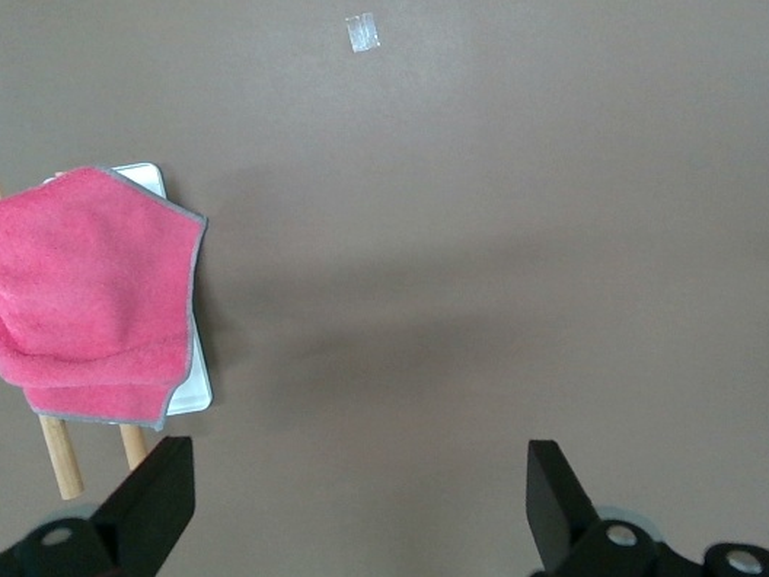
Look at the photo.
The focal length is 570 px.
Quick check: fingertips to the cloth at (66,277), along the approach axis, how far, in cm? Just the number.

23.4

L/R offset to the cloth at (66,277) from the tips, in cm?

22.6 left

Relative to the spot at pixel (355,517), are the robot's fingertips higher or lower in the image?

higher

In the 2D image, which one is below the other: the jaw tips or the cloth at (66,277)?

the jaw tips

